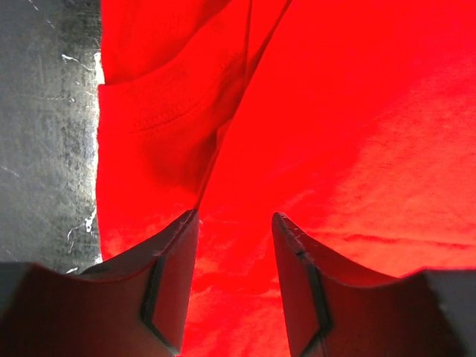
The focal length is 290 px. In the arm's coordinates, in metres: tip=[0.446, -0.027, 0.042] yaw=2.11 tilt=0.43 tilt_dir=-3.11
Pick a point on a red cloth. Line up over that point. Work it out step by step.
Red cloth: pixel (349, 137)
Going straight down, the gripper lands at: (227, 195)
Error right in the picture: about 0.077 m
Error up in the picture: about 0.029 m
Picture right, in the arm's axes = (cos(yaw), sin(yaw)) = (cos(2.11), sin(2.11)) = (-0.513, 0.858)
Picture up, in the arm's axes = (-sin(yaw), cos(yaw)) = (-0.858, -0.513)
Move = error right * picture right + error up * picture up = 0.077 * (-0.513, 0.858) + 0.029 * (-0.858, -0.513) = (-0.064, 0.051) m
New position = tip + move = (0.446, -0.027) + (-0.064, 0.051) = (0.382, 0.024) m
Distance to move = sqrt((-0.064)^2 + 0.051^2) = 0.082 m
Lined up to begin with (within 0.02 m)? 0.082 >= 0.02, so no
